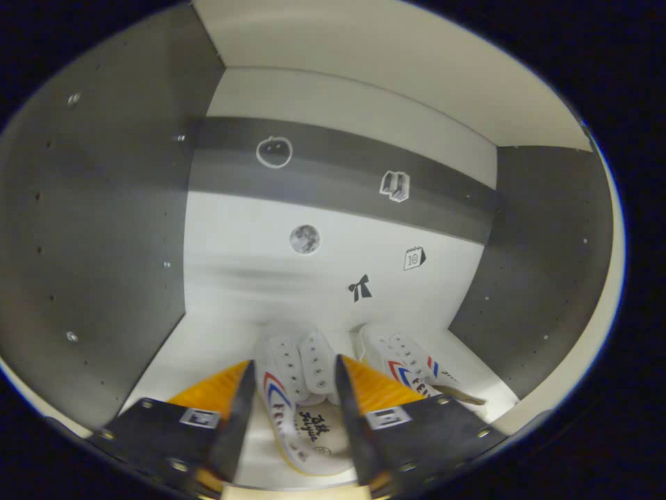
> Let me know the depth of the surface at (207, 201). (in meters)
approximately 0.264 m
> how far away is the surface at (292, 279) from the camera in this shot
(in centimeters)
approximately 32.7 cm
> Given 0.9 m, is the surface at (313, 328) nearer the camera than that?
yes
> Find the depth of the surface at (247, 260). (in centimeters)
approximately 30.3 cm
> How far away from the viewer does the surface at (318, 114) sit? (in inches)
approximately 10.1 in
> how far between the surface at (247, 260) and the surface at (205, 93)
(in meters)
approximately 0.284 m
